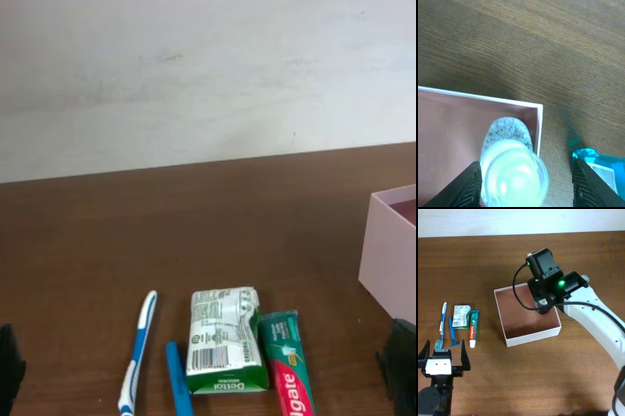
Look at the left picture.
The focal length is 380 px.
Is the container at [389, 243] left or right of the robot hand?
right

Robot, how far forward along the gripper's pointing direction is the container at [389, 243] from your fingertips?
approx. 7.1 inches

